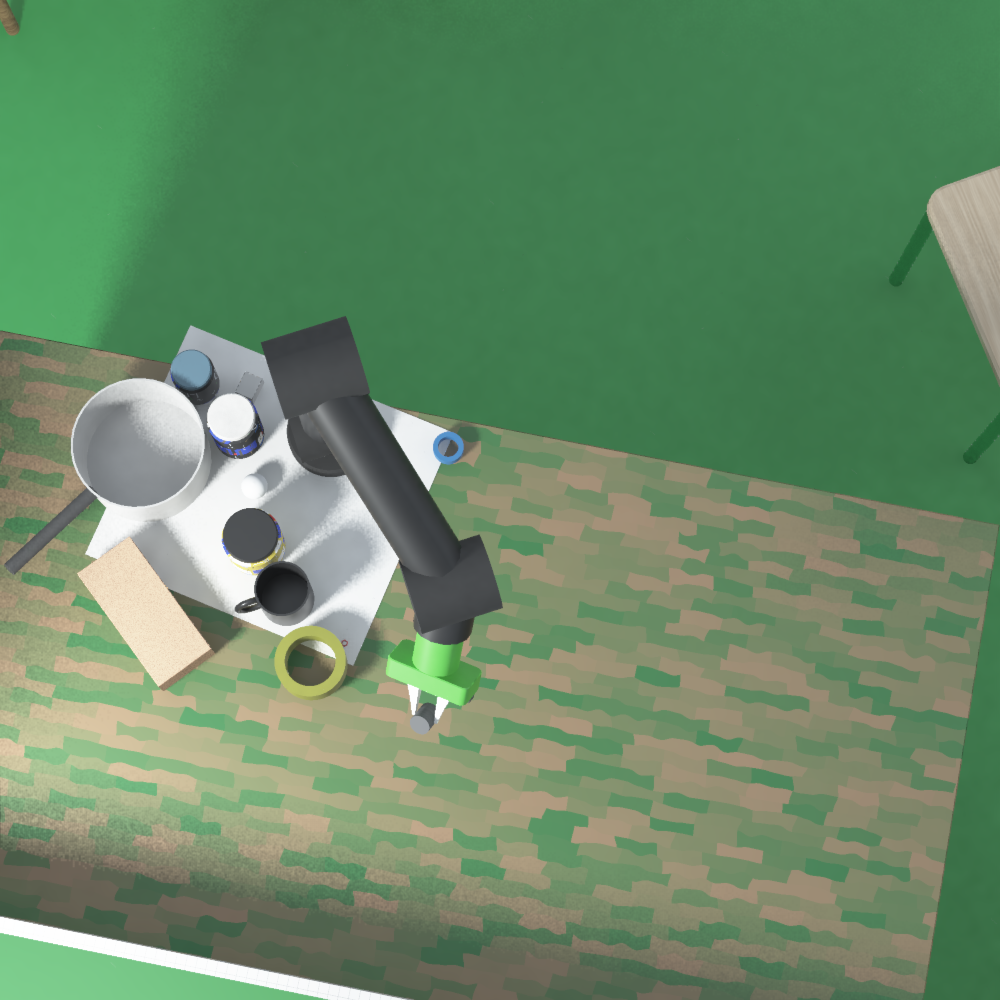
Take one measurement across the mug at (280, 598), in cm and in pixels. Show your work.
Physical span ≈ 9.6 cm
Edge pixels: (255, 580), (306, 617)
Span in the image = √((306 - 255)² + (617 - 580)²) = 63 px
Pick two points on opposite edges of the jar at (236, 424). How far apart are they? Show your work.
Physical span ≈ 7.6 cm
Edge pixels: (212, 436), (258, 415)
Span in the image = √((258 - 212)² + (436 - 415)²) = 51 px
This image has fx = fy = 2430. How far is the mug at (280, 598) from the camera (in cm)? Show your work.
Distance = focal length · physical span / span in the image = 2430 · 9.6 / 63 = 370.3 cm
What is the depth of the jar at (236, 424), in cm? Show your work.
Distance = focal length · physical span / span in the image = 2430 · 7.6 / 51 = 362.1 cm
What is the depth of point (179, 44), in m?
4.851
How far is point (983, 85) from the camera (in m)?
4.841
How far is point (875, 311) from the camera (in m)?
4.745
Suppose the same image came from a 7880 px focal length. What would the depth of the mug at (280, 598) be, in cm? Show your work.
Distance = focal length · physical span / span in the image = 7880 · 9.6 / 63 = 1200.8 cm
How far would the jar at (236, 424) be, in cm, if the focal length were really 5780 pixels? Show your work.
Distance = focal length · physical span / span in the image = 5780 · 7.6 / 51 = 861.3 cm
